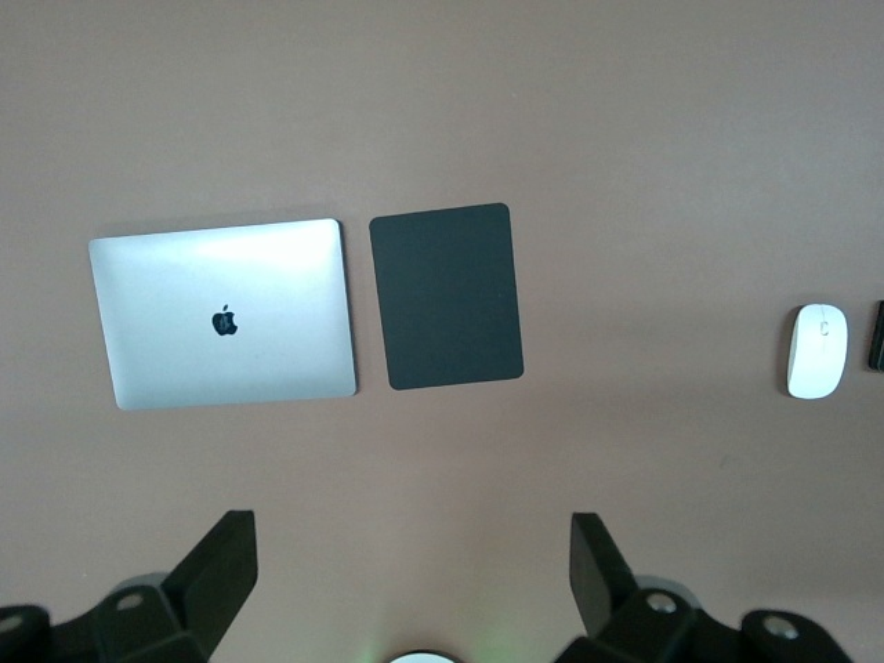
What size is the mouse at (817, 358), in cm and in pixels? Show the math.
True size ≈ 11.3 cm
Edge pixels: (812, 399), (824, 305)
Size in pixels = √((824 − 812)² + (399 − 305)²) = 95 px
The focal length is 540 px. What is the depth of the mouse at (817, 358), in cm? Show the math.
Depth = focal length × true size ÷ size in pixels = 540 × 11.3 ÷ 95 = 64.2 cm
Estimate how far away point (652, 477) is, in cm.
66.7
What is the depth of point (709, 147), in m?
0.605
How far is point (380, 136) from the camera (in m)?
0.614
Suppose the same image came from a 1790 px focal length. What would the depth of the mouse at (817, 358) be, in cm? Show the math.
Depth = focal length × true size ÷ size in pixels = 1790 × 11.3 ÷ 95 = 212.9 cm
